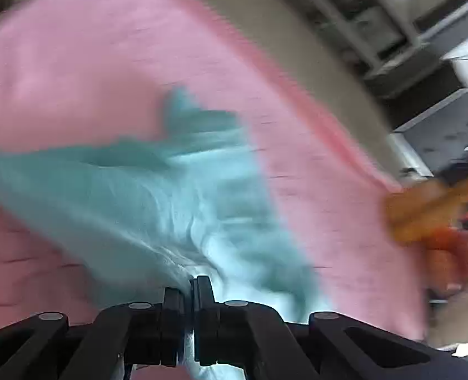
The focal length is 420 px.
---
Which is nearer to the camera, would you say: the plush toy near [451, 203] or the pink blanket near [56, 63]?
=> Pretty sure it's the pink blanket.
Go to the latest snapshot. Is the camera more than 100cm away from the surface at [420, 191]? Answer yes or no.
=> No.
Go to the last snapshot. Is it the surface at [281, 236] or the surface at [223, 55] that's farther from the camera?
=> The surface at [223, 55].
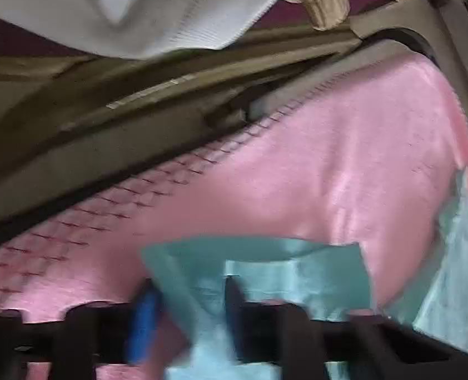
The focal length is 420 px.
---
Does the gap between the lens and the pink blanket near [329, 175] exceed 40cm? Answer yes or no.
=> No.
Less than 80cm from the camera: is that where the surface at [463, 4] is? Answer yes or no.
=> No.
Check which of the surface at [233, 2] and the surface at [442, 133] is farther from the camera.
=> The surface at [442, 133] is the more distant one.
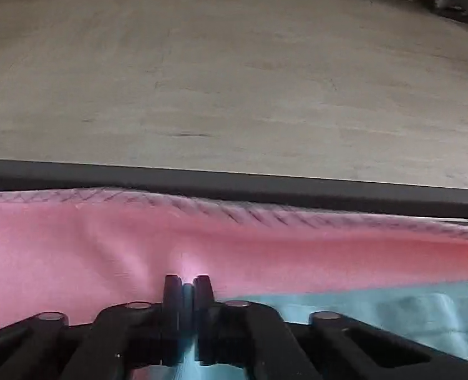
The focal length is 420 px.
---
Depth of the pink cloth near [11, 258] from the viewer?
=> It's roughly 15.6cm from the lens.
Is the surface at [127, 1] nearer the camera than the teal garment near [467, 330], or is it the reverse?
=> Pretty sure it's the teal garment near [467, 330].
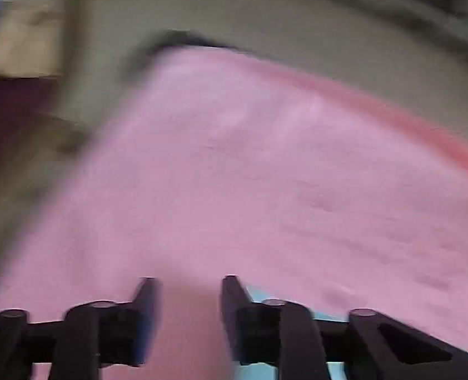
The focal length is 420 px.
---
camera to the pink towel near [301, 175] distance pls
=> That's 34.5cm.
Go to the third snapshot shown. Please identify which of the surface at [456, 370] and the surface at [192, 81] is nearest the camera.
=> The surface at [456, 370] is nearer.
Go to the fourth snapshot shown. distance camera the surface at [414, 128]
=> Around 43.5cm.
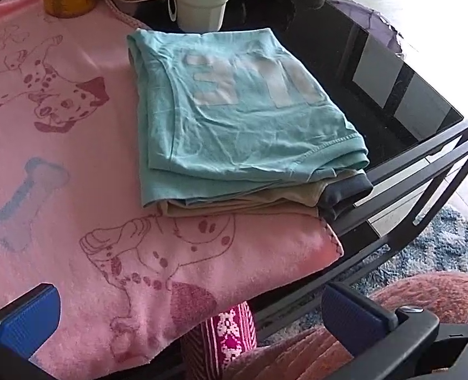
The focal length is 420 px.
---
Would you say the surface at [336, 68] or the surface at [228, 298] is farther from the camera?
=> The surface at [336, 68] is further away.
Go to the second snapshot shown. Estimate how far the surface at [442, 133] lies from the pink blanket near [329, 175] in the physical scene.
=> approx 24.5cm
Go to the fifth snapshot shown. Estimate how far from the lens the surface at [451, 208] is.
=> That's 97.5cm.
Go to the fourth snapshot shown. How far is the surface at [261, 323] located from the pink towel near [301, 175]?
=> approx 25.1cm
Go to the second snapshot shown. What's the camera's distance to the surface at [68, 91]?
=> That's 16.3cm.
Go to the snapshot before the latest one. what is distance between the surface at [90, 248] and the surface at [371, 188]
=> approx 24.1cm
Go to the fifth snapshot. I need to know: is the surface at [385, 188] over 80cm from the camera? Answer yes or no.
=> No.
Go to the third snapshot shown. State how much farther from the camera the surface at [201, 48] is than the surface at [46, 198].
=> About 98.5cm.
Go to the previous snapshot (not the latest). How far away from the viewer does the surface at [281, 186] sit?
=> Somewhere near 32.8cm.
